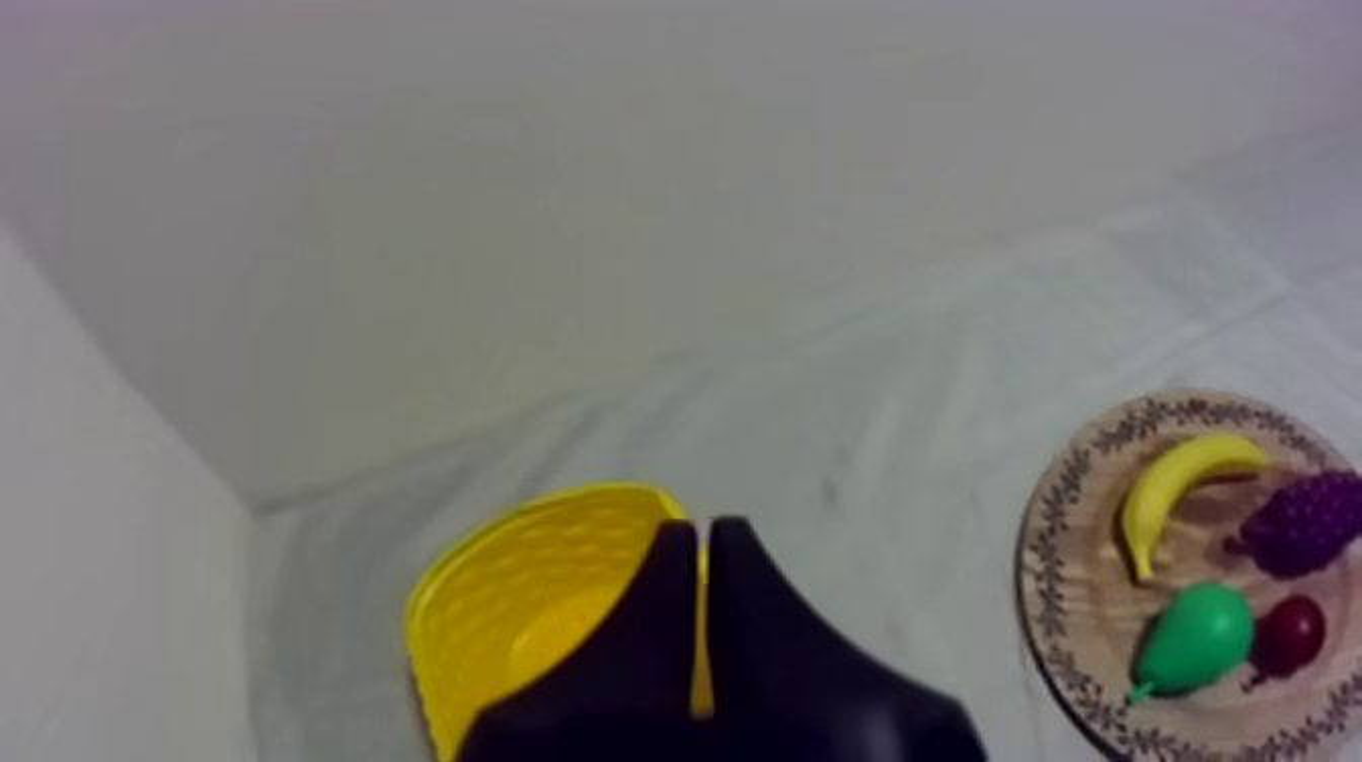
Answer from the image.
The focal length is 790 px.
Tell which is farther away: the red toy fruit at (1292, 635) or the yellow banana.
The yellow banana lies farther out.
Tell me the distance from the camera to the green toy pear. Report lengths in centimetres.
Depth: 40 cm.
